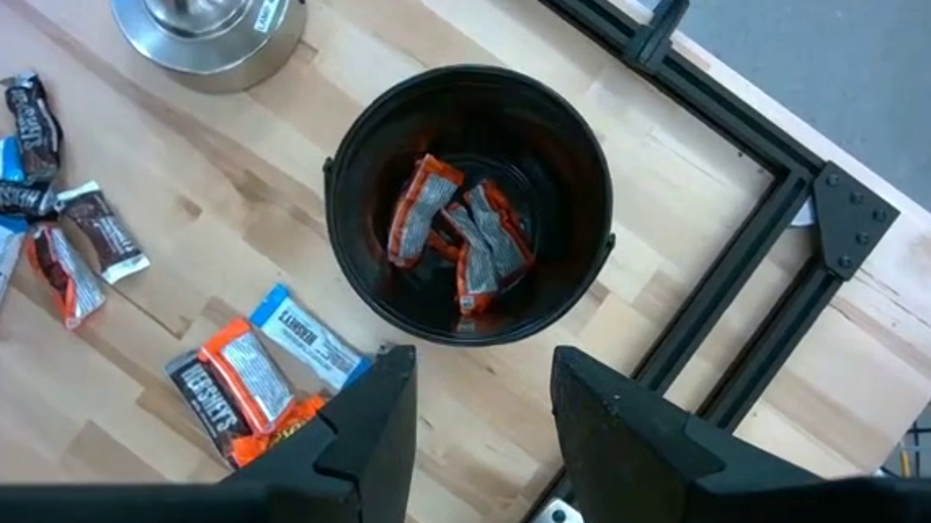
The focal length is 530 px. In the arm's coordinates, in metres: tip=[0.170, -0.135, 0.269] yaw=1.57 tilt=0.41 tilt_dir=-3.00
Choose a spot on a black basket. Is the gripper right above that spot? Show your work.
Black basket: at (471, 195)
Spot straight below the gripper: (490, 337)
Gap right in the image ≈ -0.013 m
Gap up in the image ≈ 0.095 m
Image right, in the arm's axes = (cos(yaw), sin(yaw)) = (cos(1.57), sin(1.57)) = (0.001, 1.000)
Image up, in the arm's axes = (-sin(yaw), cos(yaw)) = (-1.000, 0.001)
Move = gap right · image right + gap up · image up = -0.013 · (0.001, 1.000) + 0.095 · (-1.000, 0.001) = (-0.095, -0.013) m
Target = tip + move = (0.170, -0.135) + (-0.095, -0.013) = (0.075, -0.148) m
Distance to move = √((-0.095)² + (-0.013)²) = 0.096 m
Lined up (within 0.02 m)? 0.096 ≥ 0.02, so no
